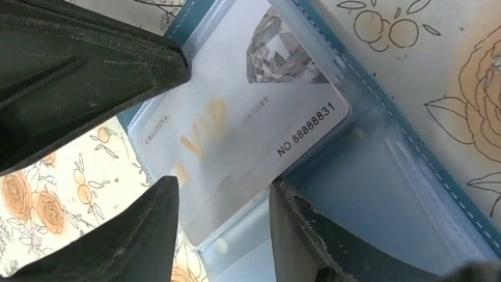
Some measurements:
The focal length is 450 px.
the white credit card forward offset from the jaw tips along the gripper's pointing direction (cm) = 1.9
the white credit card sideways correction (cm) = right: 0.3
